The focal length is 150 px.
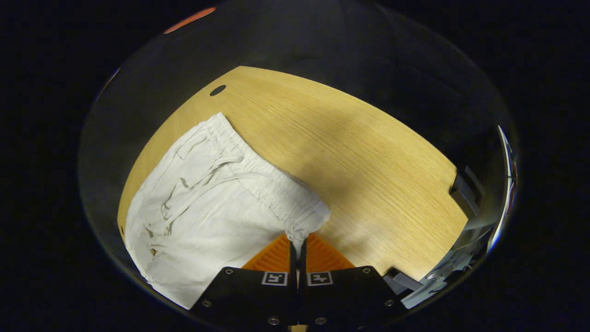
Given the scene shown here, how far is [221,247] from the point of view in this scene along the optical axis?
0.13m

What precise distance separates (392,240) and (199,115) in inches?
16.61

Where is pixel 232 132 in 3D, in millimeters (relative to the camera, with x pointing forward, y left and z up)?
(202, 96, 63)

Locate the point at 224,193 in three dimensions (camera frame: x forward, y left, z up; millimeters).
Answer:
(164, 87, -33)

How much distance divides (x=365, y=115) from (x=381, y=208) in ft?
0.49

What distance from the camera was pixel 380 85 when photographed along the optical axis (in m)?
0.45

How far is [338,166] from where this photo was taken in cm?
16.1

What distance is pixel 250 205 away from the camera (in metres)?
0.15

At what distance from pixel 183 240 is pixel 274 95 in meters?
0.31

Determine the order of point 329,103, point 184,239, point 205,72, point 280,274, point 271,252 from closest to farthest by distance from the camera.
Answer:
point 280,274 → point 271,252 → point 184,239 → point 329,103 → point 205,72

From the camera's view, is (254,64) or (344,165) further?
(254,64)

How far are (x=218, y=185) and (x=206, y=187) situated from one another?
0.79 inches

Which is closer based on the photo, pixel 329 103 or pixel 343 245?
pixel 343 245

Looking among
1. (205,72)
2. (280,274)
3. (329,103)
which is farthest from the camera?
(205,72)

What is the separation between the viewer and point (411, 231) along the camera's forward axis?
112 mm

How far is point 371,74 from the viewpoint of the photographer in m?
0.43

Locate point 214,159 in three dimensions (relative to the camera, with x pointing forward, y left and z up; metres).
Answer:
(0.189, 0.116, 0.017)

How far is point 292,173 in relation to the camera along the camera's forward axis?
16.7 cm

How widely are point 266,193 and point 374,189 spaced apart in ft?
0.39

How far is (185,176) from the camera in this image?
18.8 centimetres

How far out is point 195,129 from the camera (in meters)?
0.22

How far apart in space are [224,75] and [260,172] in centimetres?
46.5

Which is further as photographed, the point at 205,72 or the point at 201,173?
the point at 205,72
